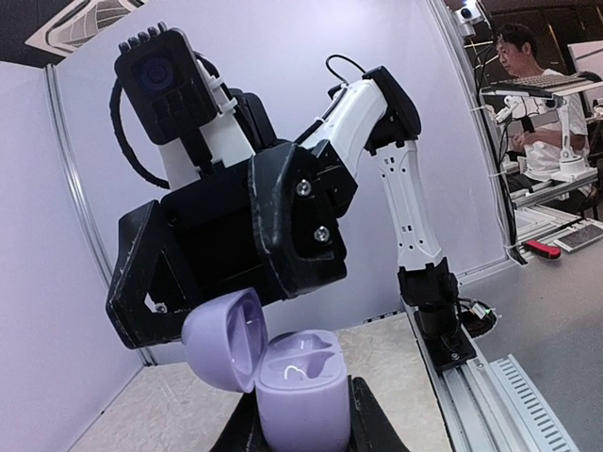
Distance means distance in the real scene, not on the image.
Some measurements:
Prompt: Between point (195, 26) and point (153, 45), how far is it?
Response: 28.2 inches

Prompt: Point (575, 224) is how far from the camera?
Response: 26.6 inches

Prompt: How far off is point (195, 26) from whoever took this picture?
Response: 26.6 inches

Prompt: I'd like the distance from the camera to point (153, 45).
Response: 4.7 inches

